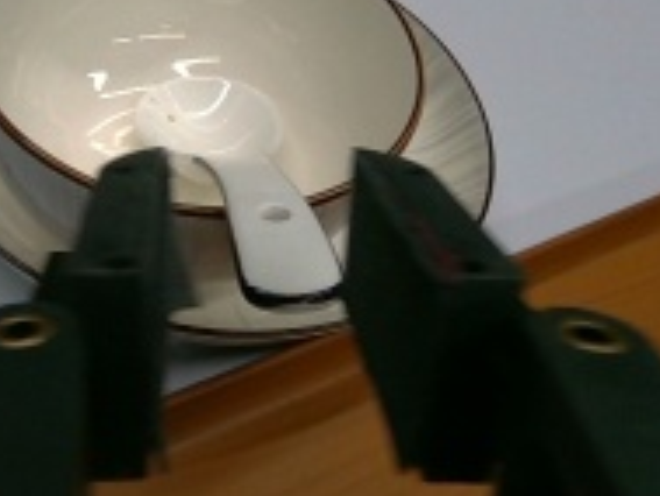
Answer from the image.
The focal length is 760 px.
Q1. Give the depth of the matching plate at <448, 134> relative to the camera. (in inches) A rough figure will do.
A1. That's 10 in.

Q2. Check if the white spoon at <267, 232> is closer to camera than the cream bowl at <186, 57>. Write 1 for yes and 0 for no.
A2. 1

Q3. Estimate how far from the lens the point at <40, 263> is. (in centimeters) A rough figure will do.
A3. 18 cm or so.

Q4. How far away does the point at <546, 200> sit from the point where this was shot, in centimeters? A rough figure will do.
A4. The camera is 29 cm from the point at <546, 200>.

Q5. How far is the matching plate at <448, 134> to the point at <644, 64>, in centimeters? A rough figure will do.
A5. I'd say 15 cm.

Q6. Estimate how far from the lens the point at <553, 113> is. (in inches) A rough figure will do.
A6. The camera is 13 in from the point at <553, 113>.

